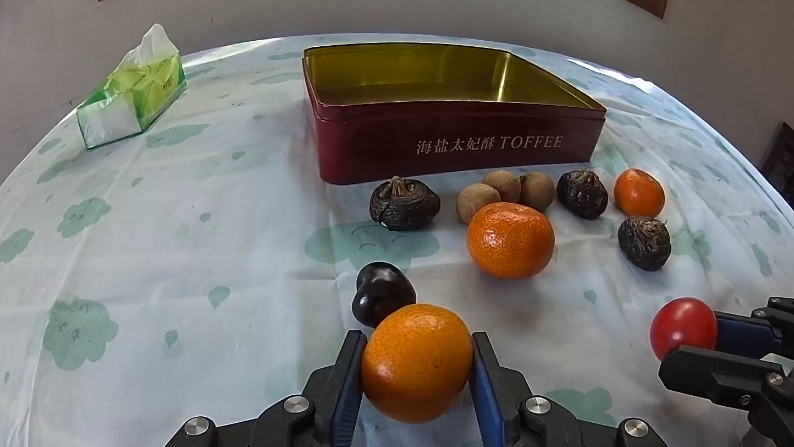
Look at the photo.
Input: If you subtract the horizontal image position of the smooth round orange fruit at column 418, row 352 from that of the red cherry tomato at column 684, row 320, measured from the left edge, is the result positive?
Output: yes
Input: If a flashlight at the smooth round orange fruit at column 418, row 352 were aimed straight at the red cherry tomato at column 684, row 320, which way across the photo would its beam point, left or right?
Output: right
